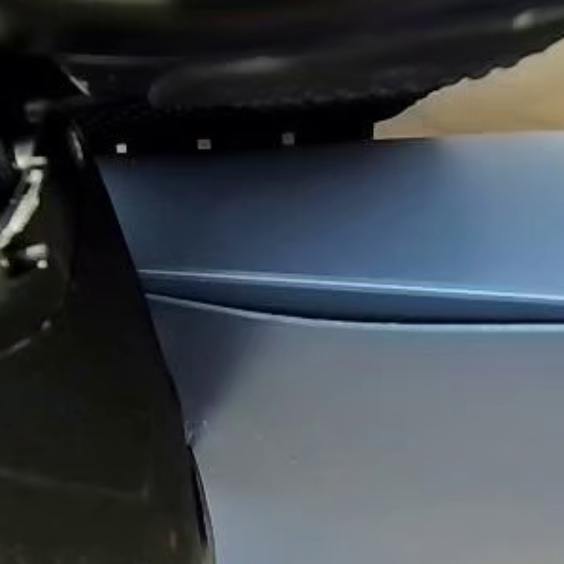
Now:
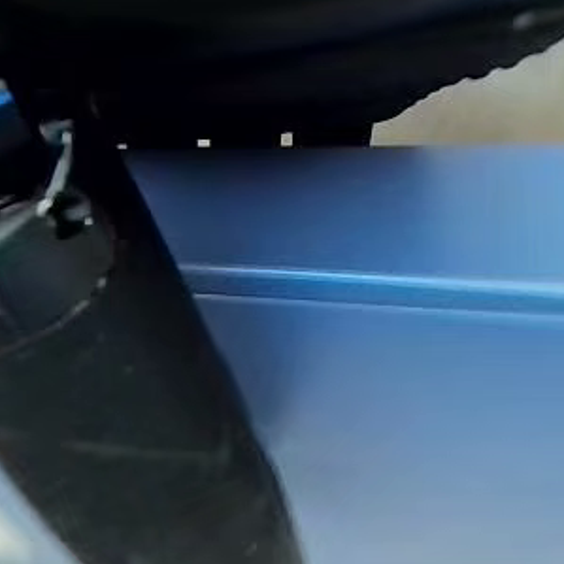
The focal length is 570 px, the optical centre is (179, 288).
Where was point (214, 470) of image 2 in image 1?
on the gripper
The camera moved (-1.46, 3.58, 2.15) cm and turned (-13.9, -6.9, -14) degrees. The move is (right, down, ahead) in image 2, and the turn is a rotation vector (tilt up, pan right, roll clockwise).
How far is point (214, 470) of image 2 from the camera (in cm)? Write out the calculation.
In image 1: it moves with the camera, so can't triangulate
Depth ~ 7.0 cm
